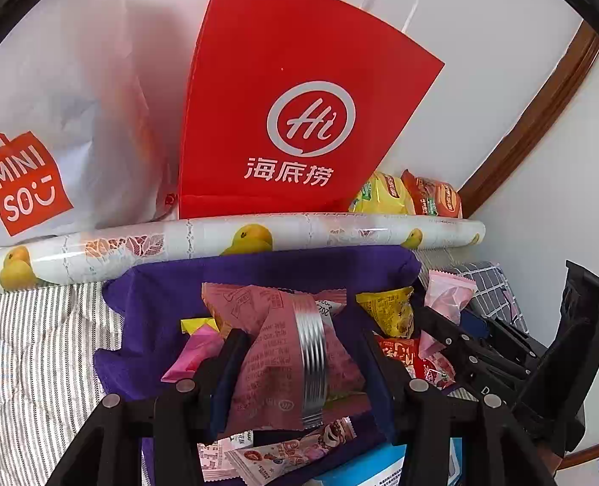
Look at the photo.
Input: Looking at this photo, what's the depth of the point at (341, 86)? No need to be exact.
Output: 20 cm
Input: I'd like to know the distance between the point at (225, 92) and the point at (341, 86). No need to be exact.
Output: 10 cm
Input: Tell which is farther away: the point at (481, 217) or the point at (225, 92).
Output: The point at (481, 217)
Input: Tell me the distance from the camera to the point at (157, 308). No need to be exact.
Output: 19 cm
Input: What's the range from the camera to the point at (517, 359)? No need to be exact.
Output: 15 cm
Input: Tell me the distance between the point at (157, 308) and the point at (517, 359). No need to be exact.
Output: 31 cm
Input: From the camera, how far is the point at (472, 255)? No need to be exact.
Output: 53 cm
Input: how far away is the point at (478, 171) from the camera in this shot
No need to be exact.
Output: 56 cm
